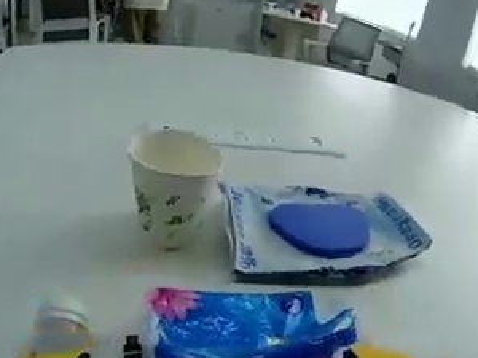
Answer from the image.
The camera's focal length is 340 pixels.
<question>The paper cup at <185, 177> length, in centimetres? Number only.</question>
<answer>9.8</answer>
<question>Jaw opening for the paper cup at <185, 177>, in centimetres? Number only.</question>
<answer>6.0</answer>
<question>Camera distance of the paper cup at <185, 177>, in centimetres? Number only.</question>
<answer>22.9</answer>
